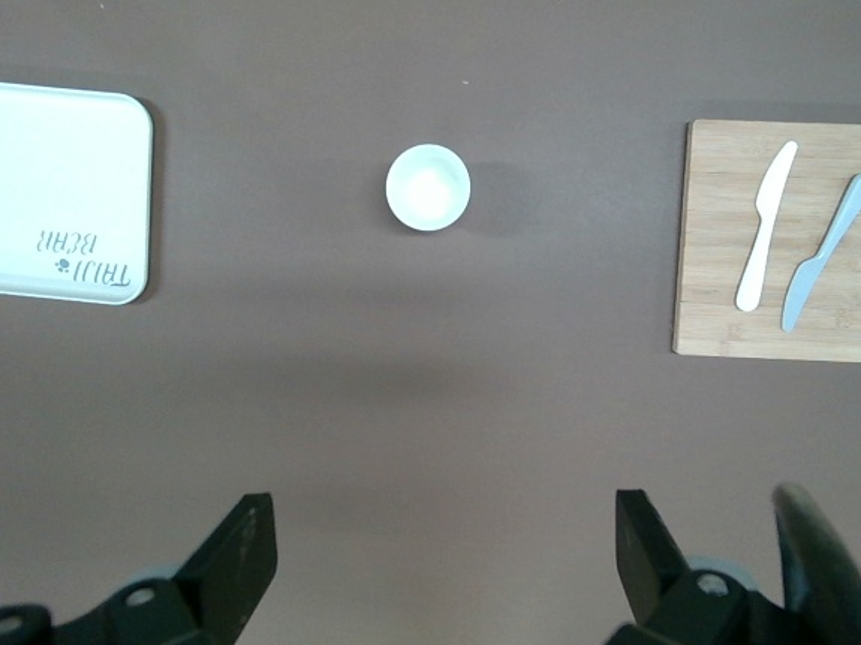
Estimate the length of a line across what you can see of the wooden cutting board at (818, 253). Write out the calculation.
Real size ≈ 23.9 cm
Edges: (815, 360), (823, 124)
Size in pixels = sqrt((823 - 815)^2 + (360 - 124)^2) = 236 px
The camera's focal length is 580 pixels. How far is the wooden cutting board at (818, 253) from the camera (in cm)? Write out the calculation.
Distance from the camera = focal length * real size / size in pixels = 580 * 23.9 / 236 = 58.7 cm
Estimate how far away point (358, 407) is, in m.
0.627
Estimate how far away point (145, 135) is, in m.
0.601
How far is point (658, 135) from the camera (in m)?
0.590
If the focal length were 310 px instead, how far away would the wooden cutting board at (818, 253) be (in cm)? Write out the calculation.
Distance from the camera = focal length * real size / size in pixels = 310 * 23.9 / 236 = 31.4 cm
